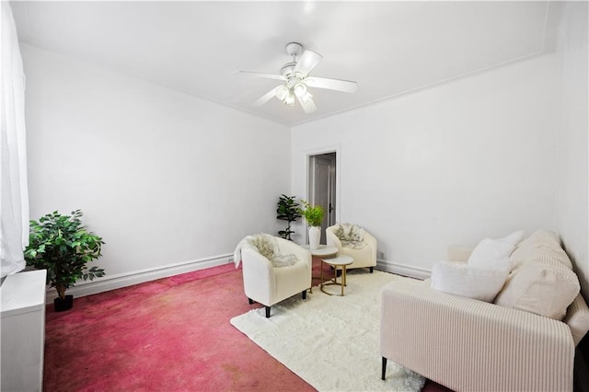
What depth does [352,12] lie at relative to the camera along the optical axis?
2127mm

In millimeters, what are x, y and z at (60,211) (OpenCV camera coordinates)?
(-2714, 176, 2840)

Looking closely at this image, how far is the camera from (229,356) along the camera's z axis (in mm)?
1884

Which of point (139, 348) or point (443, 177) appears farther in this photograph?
point (443, 177)

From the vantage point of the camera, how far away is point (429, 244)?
11.9 feet

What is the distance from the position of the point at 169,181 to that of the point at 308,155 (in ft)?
9.16

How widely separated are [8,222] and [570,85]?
4.33m

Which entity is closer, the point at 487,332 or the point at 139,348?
the point at 487,332

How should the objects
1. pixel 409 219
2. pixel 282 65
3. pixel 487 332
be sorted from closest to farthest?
pixel 487 332, pixel 282 65, pixel 409 219

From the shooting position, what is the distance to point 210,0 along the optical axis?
6.63 ft

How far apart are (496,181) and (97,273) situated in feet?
16.2

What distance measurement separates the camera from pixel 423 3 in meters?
2.03

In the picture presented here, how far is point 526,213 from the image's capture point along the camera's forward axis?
2895 millimetres

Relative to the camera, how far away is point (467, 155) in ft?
10.8

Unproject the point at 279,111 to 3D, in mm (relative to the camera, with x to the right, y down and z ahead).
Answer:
(-294, -1629, 4742)

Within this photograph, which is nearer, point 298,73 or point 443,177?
point 298,73

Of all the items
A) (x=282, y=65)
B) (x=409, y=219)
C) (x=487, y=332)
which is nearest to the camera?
(x=487, y=332)

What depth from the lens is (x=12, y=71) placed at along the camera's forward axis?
185 cm

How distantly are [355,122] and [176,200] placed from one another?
3335 millimetres

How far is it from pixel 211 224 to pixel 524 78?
475 centimetres

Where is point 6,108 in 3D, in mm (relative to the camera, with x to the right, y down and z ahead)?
(-1923, -588, 1639)

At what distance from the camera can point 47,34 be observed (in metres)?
2.50

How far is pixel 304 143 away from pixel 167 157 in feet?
9.01
